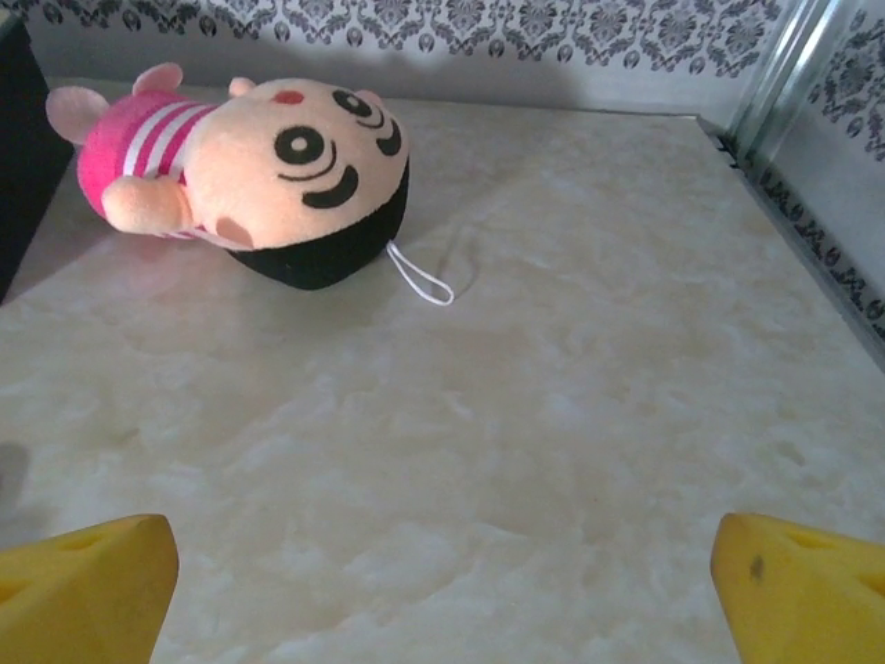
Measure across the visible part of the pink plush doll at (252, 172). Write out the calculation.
Real size ≈ 9.0 cm
Edge pixels: (242, 263), (263, 84)
Apparent size = sqrt((263 - 242)^2 + (263 - 84)^2) = 180 px
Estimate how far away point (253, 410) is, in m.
0.245
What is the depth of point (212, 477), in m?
0.221
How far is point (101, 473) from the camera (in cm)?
21.8
